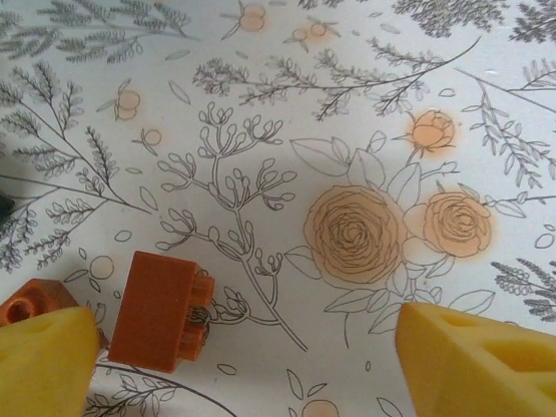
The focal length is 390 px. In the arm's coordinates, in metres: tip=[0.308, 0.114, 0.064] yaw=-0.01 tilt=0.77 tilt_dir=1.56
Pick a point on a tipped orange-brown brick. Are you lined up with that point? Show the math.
Tipped orange-brown brick: at (161, 313)
Going straight down, the gripper lands at: (246, 320)
Gap right in the picture ~ -0.024 m
Gap up in the picture ~ 0.003 m
Picture right, in the arm's axes = (cos(yaw), sin(yaw)) = (cos(-0.01), sin(-0.01)) = (1.000, -0.010)
Picture up, in the arm's axes = (-sin(yaw), cos(yaw)) = (0.010, 1.000)
Move = gap right * picture right + gap up * picture up = -0.024 * (1.000, -0.010) + 0.003 * (0.010, 1.000) = (-0.024, 0.003) m
New position = tip + move = (0.308, 0.114) + (-0.024, 0.003) = (0.284, 0.117) m
Distance to move = sqrt((-0.024)**2 + 0.003**2) = 0.024 m
Lined up (within 0.02 m)? 0.024 >= 0.02, so no
